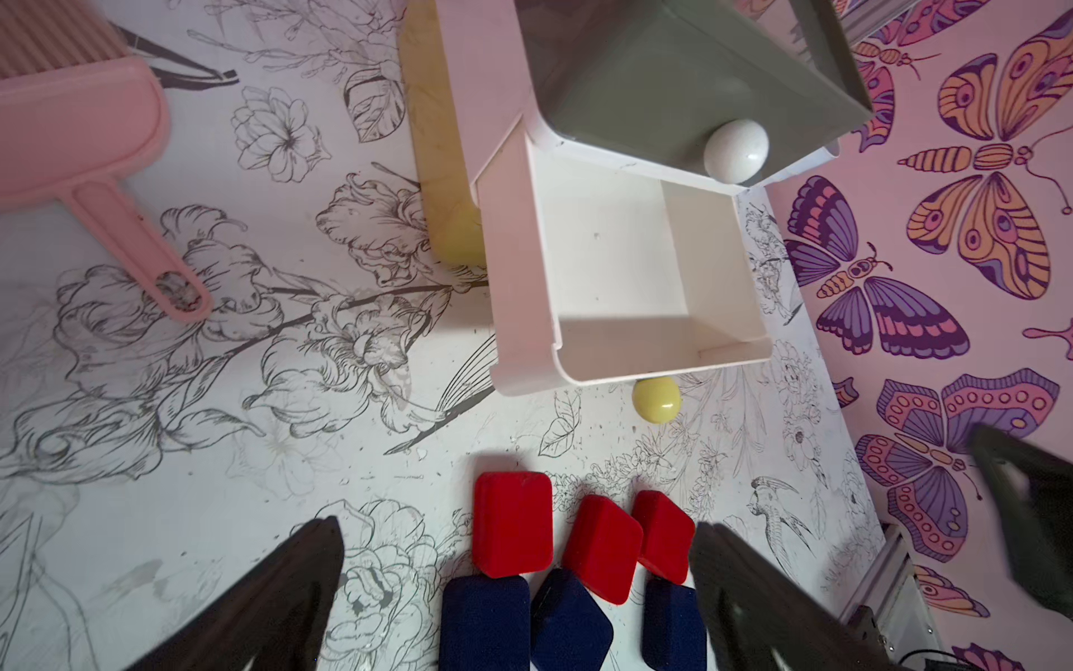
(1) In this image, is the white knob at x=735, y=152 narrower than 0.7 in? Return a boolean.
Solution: False
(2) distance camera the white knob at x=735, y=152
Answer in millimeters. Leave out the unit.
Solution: 187
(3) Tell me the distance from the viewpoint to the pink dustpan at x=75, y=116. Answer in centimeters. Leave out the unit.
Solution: 19.2
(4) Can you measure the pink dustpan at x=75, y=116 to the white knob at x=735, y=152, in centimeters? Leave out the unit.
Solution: 33.6
